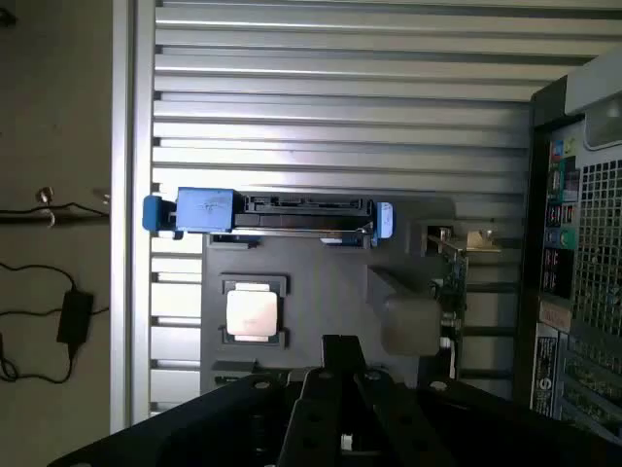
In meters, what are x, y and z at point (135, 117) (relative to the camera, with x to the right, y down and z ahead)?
(-0.156, -0.108, 0.339)

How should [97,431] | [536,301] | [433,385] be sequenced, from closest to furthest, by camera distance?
1. [433,385]
2. [536,301]
3. [97,431]

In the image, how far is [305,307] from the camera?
0.331m

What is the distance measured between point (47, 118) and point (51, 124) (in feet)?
0.074

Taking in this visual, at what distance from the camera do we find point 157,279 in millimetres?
347

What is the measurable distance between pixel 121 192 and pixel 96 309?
1.058 metres

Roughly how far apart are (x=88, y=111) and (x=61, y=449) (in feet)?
3.663

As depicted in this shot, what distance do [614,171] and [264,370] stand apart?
296mm

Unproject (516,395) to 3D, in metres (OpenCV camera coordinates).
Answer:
(0.178, 0.136, 0.327)

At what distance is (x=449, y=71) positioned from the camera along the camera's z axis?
0.330 m

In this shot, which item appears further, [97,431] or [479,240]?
[97,431]

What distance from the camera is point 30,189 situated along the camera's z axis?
122.1cm

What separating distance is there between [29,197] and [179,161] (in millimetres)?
1185

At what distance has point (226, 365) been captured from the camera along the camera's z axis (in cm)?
32.4

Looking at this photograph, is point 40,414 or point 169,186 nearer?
point 169,186

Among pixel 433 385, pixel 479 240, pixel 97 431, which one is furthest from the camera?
pixel 97 431

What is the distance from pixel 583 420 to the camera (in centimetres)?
28.4

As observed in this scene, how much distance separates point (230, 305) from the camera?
319 mm

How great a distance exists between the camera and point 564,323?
282mm

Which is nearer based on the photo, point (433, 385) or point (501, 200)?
point (433, 385)

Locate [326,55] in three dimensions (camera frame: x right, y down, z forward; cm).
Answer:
(1.4, -16.0, 33.5)

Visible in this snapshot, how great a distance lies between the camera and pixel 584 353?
0.288 m

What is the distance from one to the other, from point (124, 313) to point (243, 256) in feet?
0.400
